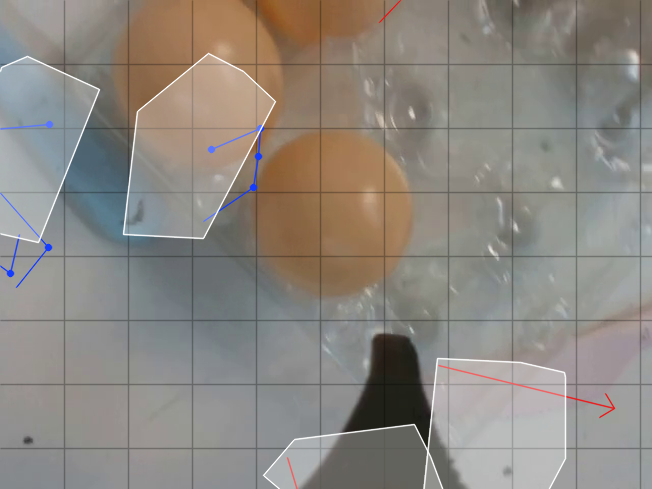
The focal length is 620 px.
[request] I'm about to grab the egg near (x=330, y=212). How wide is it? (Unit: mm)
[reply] 45mm
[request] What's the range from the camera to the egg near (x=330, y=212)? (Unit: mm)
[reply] 161mm
